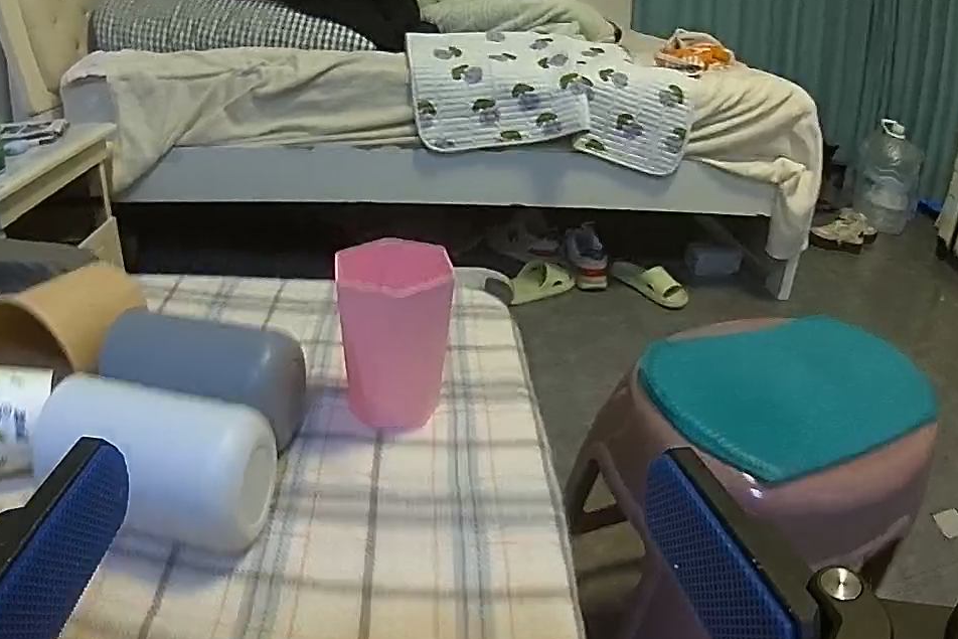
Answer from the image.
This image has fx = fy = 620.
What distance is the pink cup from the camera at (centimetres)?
31.9
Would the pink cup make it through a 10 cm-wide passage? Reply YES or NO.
YES
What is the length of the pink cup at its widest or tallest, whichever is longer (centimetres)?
11.0
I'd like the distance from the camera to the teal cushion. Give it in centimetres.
42.6
